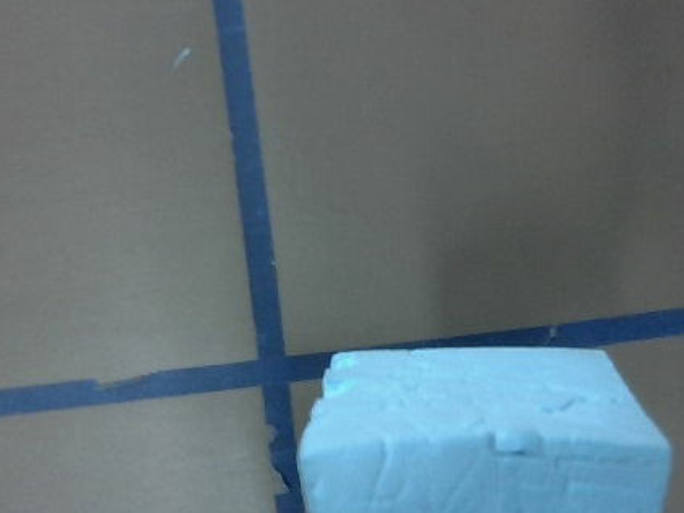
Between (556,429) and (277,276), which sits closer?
(556,429)

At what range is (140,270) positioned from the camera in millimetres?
278

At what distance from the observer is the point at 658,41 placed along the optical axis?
0.255 metres

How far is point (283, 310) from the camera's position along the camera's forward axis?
0.274 meters

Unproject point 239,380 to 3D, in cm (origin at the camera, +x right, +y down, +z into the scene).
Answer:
(-3.7, 4.5, 27.8)

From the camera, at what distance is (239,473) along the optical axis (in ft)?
0.921

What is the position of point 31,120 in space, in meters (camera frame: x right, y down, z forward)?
(-0.108, -0.047, 0.277)

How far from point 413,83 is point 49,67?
0.416 feet

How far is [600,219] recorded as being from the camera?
0.858 feet

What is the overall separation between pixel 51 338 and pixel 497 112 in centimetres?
17.9

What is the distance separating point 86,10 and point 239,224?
0.295ft

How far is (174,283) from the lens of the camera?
0.909 feet

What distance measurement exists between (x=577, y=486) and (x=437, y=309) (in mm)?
150

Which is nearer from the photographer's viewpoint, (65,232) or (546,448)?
(546,448)

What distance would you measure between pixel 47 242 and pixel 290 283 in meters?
0.087

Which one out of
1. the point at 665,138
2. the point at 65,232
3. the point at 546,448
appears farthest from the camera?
the point at 65,232

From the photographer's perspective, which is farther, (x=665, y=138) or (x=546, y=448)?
(x=665, y=138)

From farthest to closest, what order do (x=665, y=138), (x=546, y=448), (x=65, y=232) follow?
(x=65, y=232) → (x=665, y=138) → (x=546, y=448)

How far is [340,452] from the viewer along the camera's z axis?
0.127 m

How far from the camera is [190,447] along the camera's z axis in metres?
0.281

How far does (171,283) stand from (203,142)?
0.052 m

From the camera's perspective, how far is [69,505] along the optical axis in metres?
0.288

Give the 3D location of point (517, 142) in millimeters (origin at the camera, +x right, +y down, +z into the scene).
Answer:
(62, -40, 262)
